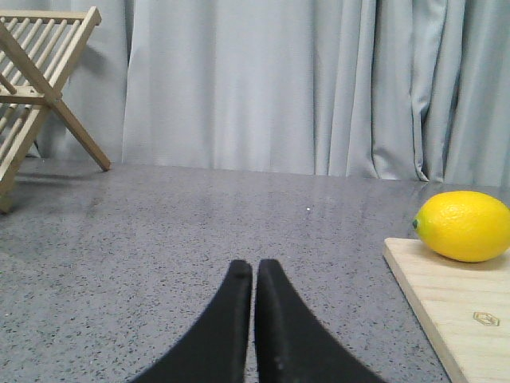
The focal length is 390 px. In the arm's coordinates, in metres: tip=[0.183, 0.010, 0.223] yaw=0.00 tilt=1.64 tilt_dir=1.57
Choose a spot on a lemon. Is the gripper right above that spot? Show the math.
Lemon: at (463, 223)
Where the gripper would land: below the picture
Error right in the picture ≈ 0.187 m
Error up in the picture ≈ 0.211 m
Picture right, in the arm's axes = (cos(yaw), sin(yaw)) = (cos(0.00), sin(0.00)) = (1.000, 0.000)
Picture up, in the arm's axes = (-sin(yaw), cos(yaw)) = (0.000, 1.000)
Move = error right · picture right + error up · picture up = 0.187 · (1.000, 0.000) + 0.211 · (0.000, 1.000) = (0.187, 0.211) m
Target = tip + move = (0.183, 0.010) + (0.187, 0.211) = (0.370, 0.221) m
Distance to move = √(0.187² + 0.211²) = 0.282 m
Lined up (within 0.02 m)? 0.282 ≥ 0.02, so no
